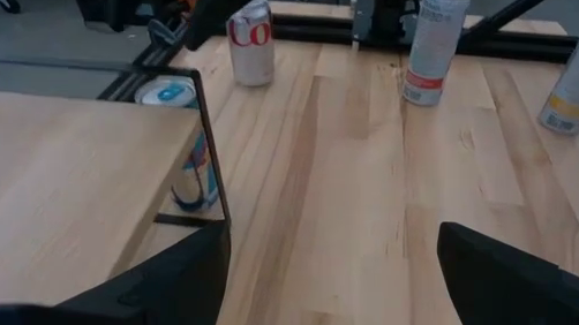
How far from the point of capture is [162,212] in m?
0.408

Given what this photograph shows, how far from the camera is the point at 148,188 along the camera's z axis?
232 mm

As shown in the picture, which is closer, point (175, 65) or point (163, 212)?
point (163, 212)

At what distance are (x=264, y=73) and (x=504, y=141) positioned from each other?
13.90 inches

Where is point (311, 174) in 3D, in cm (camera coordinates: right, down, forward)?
(2.7, 1.5, 44.5)

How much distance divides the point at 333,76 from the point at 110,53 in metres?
2.420

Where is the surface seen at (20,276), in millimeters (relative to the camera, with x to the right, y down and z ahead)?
(-133, 56, 189)

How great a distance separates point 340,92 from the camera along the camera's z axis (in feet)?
1.882

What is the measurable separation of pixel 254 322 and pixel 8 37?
331.6cm

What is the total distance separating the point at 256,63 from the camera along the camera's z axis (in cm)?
55.9

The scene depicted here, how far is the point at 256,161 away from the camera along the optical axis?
0.463 m

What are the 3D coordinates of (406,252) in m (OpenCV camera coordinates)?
(0.116, 0.090, 0.360)

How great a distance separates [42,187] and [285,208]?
0.754 ft

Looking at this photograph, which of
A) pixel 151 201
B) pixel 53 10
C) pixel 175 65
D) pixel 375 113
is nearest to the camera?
pixel 151 201

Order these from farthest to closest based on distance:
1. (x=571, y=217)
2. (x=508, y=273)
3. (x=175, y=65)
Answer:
(x=175, y=65) → (x=571, y=217) → (x=508, y=273)

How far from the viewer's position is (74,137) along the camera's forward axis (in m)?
0.270

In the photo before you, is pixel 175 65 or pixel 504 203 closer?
pixel 504 203

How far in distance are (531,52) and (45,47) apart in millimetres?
2967

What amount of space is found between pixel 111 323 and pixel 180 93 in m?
0.299

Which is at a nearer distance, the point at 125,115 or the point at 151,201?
the point at 151,201

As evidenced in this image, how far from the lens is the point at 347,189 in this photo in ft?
1.397

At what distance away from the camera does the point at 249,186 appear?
1.422ft

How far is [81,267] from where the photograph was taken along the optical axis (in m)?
0.192
